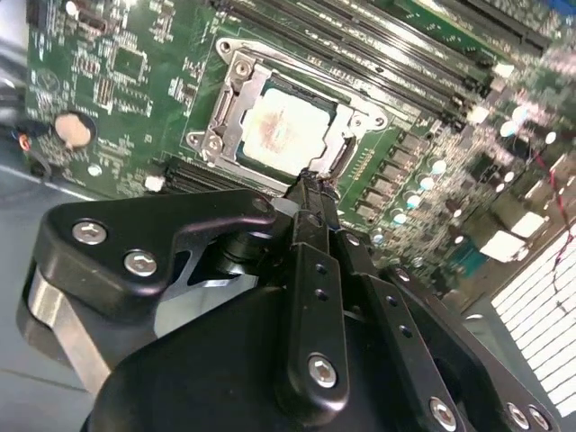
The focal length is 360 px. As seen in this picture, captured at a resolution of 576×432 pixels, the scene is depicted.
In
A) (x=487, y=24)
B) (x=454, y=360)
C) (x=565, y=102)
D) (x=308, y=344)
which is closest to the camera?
(x=308, y=344)

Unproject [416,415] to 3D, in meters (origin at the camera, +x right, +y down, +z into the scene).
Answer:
(0.023, 0.035, 0.062)

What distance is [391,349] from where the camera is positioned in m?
0.075

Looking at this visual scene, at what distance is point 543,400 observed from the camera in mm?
179

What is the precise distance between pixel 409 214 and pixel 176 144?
156 millimetres

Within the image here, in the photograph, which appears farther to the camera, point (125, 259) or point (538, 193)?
point (538, 193)

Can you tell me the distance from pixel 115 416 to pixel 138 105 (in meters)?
0.189

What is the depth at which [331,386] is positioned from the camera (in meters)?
0.061

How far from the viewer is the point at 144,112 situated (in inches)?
8.06

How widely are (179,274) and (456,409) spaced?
0.067 meters

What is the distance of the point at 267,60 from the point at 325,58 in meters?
0.030

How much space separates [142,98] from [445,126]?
0.174m

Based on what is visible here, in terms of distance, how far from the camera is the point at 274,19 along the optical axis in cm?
17.7

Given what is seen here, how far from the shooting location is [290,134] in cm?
20.2

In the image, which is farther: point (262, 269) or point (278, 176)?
point (278, 176)

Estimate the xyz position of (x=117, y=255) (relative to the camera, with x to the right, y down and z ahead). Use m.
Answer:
(-0.032, 0.008, 0.068)

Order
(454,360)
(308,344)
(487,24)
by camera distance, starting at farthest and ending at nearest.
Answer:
1. (487,24)
2. (454,360)
3. (308,344)

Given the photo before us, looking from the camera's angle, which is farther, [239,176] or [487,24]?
[239,176]

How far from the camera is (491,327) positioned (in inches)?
8.71

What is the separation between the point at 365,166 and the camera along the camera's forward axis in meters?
0.220

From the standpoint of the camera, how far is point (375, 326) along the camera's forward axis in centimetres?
8.4

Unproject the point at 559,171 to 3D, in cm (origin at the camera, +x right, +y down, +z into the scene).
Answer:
(15.7, -2.5, 20.3)

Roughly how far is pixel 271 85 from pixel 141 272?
0.486 feet
